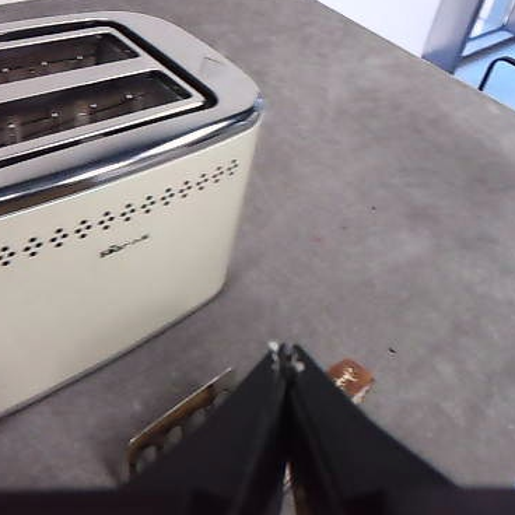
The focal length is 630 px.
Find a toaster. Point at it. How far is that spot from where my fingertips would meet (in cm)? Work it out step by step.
Where the fingertips would meet: at (285, 367), depth ≈ 13.3 cm
Toaster: at (41, 174), depth ≈ 29.5 cm
Ahead = object depth − fingertip depth = 29.5 − 13.3 = 16.2 cm
Right of the fingertips ≈ -11.3 cm
Down from the fingertips ≈ -5.7 cm
Total distance = √(ahead² + right² + down²) = √(16.2² + (-11.3)² + (-5.7)²) = 20.6 cm
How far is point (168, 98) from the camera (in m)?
0.391
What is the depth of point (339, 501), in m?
0.075
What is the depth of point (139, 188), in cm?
33.3
